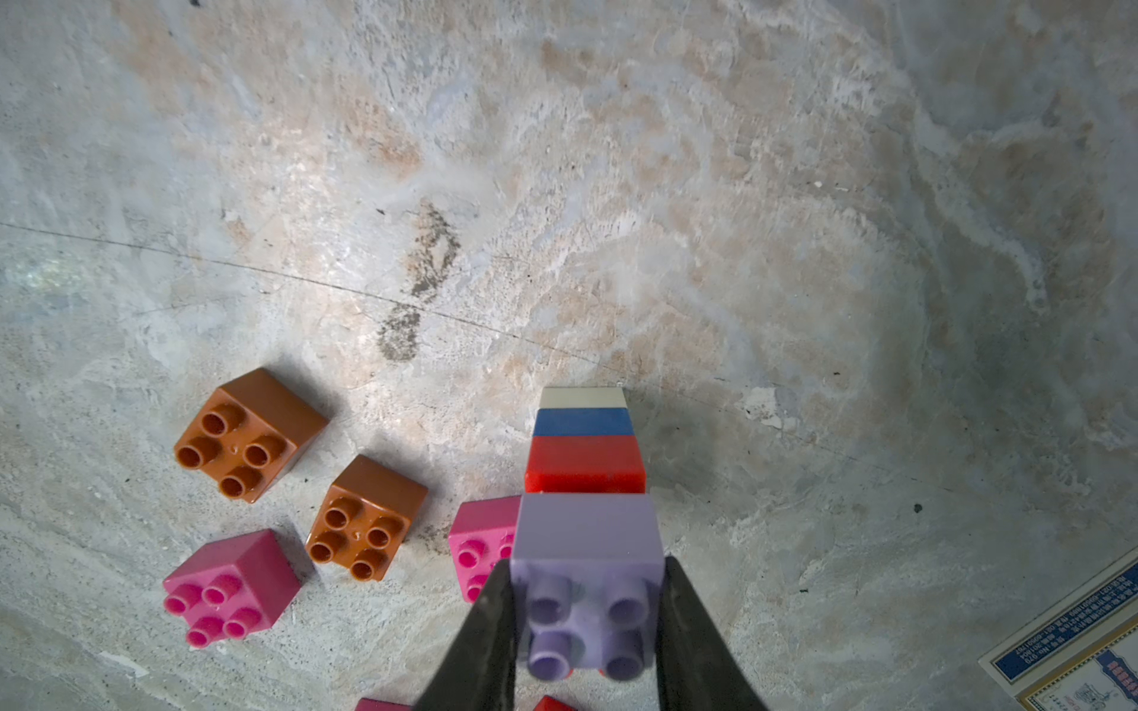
Input: what's the real distance the small pink brick at (235, 583) to the lilac square lego brick at (587, 564)
Output: Roughly 16.2 cm.
Input: How wide is the lilac square lego brick at (587, 564) where the fingers would close on it?
Output: Roughly 3.0 cm.
Input: Report the depth value at the lilac square lego brick at (587, 564).
Output: Roughly 8.1 cm.
Input: Who's closer to the camera, the small pink brick at (235, 583) or the blue brick at (575, 420)?
Output: The blue brick.
